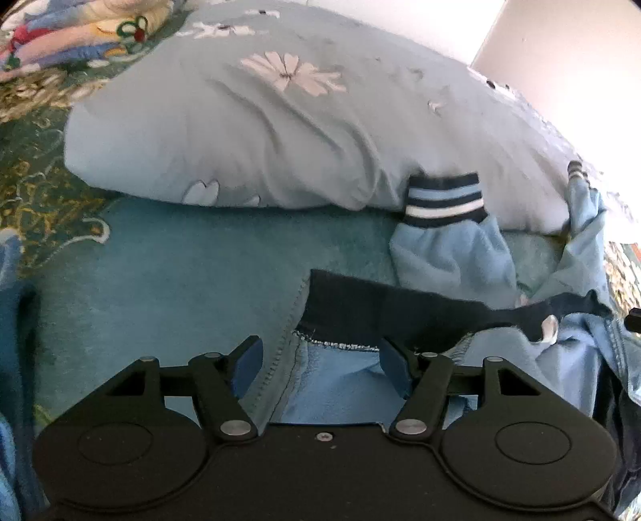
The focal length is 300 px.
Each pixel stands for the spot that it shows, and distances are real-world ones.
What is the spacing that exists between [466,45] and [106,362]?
1.939 m

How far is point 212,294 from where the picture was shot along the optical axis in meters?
0.188

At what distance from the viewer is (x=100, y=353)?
142 millimetres

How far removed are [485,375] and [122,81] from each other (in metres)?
0.371

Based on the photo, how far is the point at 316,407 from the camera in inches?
6.05

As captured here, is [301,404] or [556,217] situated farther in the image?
[556,217]

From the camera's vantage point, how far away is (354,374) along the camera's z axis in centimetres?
17.0

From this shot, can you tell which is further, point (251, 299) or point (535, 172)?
point (535, 172)

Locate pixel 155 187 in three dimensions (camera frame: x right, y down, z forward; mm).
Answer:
(-122, -58, 183)

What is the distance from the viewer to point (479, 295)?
9.05 inches

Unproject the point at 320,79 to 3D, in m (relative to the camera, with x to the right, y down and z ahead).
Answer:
(-0.007, -0.225, 0.307)

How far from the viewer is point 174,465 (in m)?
0.043

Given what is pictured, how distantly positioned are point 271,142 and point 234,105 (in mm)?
58

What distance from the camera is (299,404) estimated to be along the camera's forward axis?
150 millimetres

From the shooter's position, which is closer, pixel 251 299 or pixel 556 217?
pixel 251 299

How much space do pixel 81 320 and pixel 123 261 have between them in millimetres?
54

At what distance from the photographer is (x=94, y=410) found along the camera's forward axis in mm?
52

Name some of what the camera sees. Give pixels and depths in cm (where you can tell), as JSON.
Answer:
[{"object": "light blue fleece jacket", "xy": [452, 256], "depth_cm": 23.8}, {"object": "colourful pillow", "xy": [60, 36]}, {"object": "teal bedspread", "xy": [180, 280], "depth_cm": 18.6}, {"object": "navy hem band", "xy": [381, 313]}]
